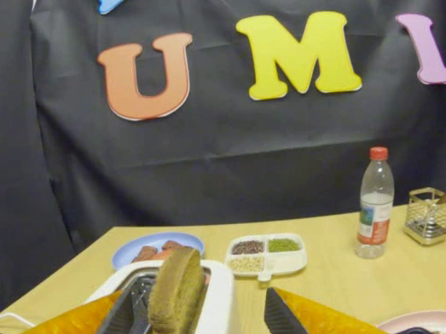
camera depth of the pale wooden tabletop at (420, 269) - 35.1 cm
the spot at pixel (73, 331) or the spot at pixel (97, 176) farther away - The spot at pixel (97, 176)
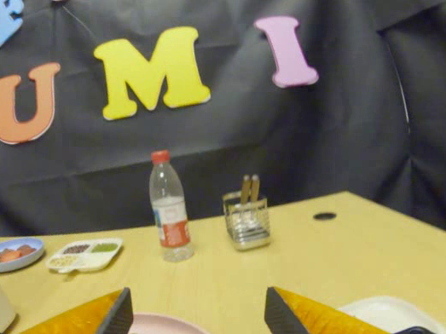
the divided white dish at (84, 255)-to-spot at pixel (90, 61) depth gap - 28.2 cm
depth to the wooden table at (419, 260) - 30.5 cm
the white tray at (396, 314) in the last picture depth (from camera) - 20.7 cm
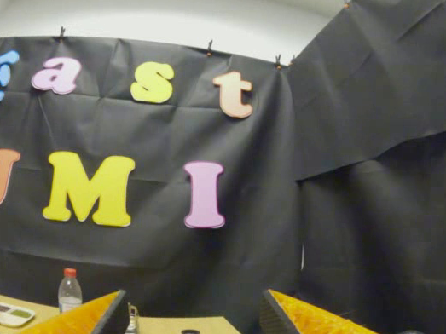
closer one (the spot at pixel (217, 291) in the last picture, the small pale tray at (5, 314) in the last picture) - The small pale tray at (5, 314) in the last picture
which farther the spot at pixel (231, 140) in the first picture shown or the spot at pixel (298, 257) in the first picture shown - The spot at pixel (231, 140) in the first picture shown
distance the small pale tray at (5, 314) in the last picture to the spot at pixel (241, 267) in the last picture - 90.7 cm
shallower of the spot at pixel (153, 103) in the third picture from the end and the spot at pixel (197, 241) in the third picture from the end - The spot at pixel (197, 241) in the third picture from the end
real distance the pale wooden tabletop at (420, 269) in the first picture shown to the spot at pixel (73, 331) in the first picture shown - 50.8 cm
